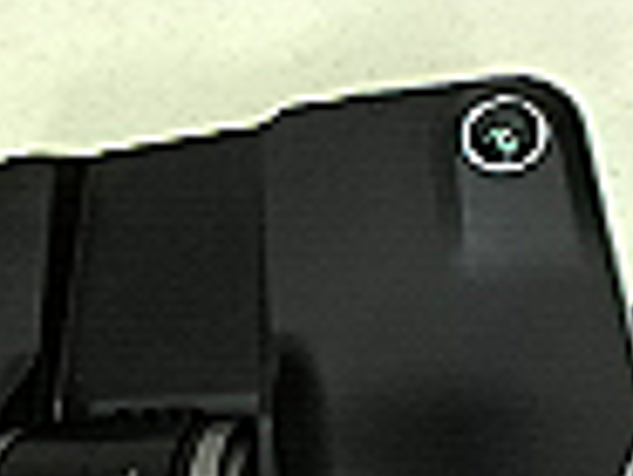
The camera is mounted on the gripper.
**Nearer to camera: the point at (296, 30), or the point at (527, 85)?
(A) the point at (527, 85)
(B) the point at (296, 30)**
A

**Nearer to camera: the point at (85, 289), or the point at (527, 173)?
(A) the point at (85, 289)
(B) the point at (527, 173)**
B

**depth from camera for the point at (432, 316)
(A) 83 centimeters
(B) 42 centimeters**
B

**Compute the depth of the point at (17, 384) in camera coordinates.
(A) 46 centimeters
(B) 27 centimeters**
A

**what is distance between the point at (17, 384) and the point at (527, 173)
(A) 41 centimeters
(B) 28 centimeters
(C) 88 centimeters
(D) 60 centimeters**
A

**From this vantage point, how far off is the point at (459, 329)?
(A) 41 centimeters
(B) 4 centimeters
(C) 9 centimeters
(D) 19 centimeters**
A

